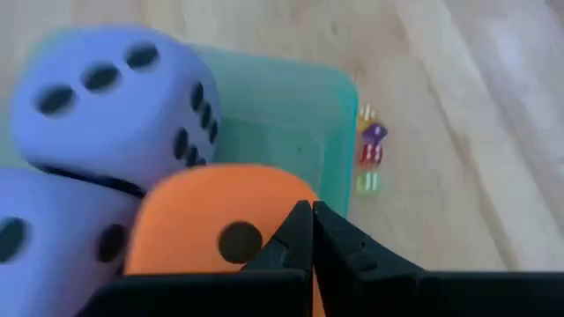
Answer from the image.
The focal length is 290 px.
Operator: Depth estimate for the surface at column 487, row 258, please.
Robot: 0.187 metres
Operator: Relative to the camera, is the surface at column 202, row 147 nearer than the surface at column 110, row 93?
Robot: no
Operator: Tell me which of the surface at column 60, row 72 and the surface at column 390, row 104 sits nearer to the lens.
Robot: the surface at column 60, row 72
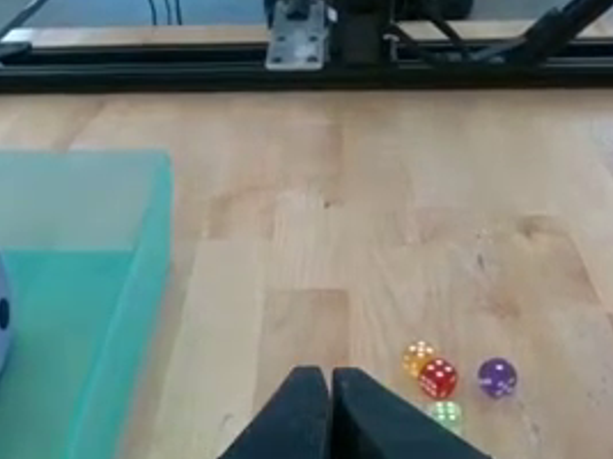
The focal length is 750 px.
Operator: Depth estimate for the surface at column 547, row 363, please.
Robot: 0.377 metres
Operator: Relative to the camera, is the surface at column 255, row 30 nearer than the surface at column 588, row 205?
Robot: no
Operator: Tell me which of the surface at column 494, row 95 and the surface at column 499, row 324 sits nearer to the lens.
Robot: the surface at column 499, row 324
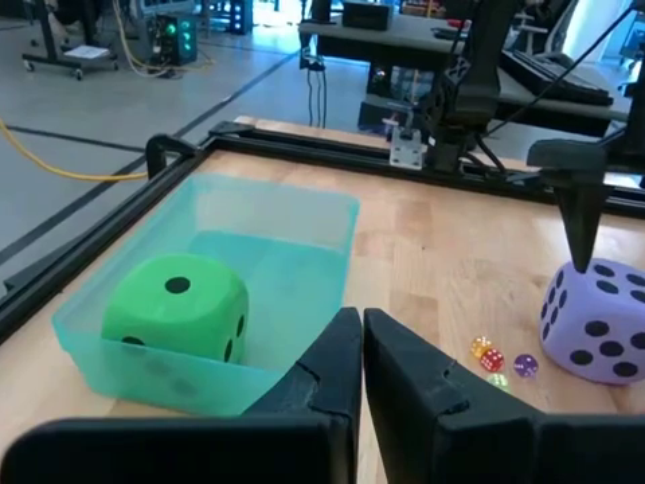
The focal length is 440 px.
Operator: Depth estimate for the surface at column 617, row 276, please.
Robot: 0.357 metres
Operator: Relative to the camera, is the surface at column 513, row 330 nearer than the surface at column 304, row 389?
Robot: no
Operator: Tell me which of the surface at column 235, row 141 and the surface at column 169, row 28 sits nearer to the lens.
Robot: the surface at column 235, row 141
